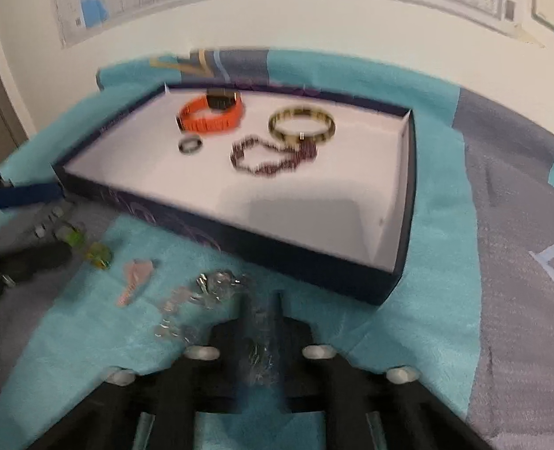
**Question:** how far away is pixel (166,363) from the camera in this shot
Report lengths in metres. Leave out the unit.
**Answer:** 0.114

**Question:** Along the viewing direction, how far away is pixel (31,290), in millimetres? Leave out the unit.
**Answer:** 138

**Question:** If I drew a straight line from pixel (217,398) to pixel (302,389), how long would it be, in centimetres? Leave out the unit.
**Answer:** 2.5

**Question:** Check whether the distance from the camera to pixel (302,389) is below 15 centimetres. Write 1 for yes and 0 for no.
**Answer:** 1

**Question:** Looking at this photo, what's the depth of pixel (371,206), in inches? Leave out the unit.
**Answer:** 6.9

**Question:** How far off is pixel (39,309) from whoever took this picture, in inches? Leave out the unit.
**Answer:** 5.1

